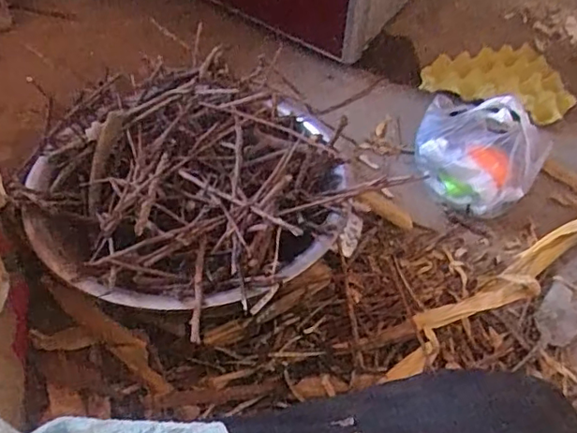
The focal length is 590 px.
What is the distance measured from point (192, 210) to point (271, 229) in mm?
111

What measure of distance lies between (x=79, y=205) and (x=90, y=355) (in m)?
0.188

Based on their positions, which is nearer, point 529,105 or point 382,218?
point 382,218

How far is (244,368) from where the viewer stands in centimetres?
71.1

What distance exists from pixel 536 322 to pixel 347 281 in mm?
264

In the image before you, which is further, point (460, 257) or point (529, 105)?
point (529, 105)

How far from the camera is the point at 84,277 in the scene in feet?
2.121

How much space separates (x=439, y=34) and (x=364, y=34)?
0.576ft

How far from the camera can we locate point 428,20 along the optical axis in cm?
110.9

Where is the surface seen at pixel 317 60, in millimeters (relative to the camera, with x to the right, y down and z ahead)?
(49, -267, 1010)

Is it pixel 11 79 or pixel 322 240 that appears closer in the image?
pixel 322 240

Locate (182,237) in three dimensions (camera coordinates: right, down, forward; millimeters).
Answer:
(-117, 23, 652)

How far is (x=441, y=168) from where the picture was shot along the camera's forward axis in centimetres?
88.0

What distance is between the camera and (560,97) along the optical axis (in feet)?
3.268

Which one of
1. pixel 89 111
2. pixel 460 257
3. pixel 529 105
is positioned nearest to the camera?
pixel 89 111

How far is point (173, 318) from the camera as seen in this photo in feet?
2.424

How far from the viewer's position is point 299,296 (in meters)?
0.767

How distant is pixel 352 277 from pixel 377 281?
0.035m

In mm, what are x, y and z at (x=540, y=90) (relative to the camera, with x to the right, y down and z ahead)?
(428, -214, 1001)

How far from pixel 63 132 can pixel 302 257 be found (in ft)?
1.154

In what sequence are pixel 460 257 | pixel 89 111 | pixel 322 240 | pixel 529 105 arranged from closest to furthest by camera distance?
pixel 322 240 < pixel 89 111 < pixel 460 257 < pixel 529 105

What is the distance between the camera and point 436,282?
0.825 metres

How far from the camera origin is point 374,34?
1046mm
